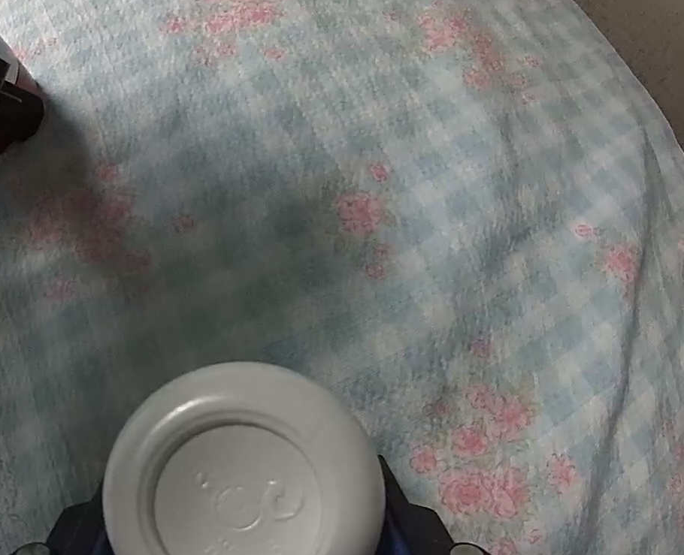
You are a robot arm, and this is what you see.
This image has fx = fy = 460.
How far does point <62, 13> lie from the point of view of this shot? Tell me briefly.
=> The distance between the lens and point <62, 13> is 16 centimeters.
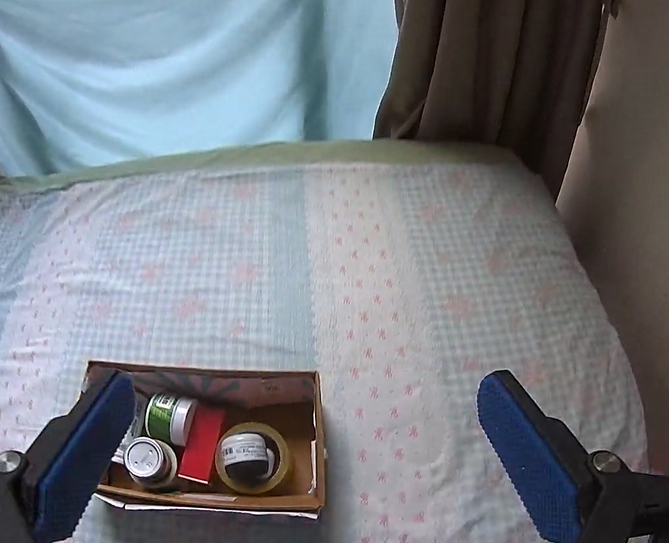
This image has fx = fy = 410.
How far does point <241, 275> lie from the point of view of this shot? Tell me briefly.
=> The distance between the lens and point <241, 275> is 67 centimeters.
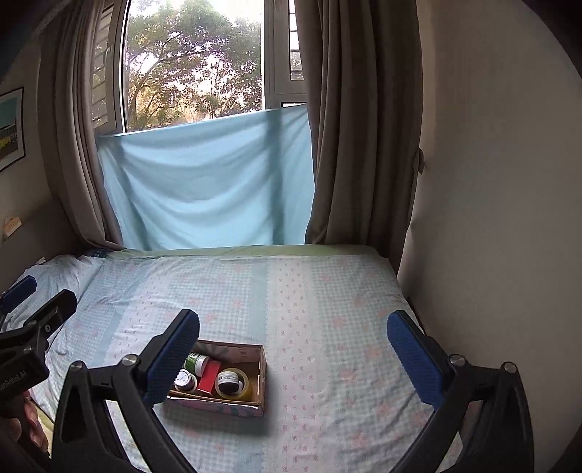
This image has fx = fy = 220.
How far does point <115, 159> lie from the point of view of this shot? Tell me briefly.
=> The distance between the lens and point <115, 159> is 93 centimeters.
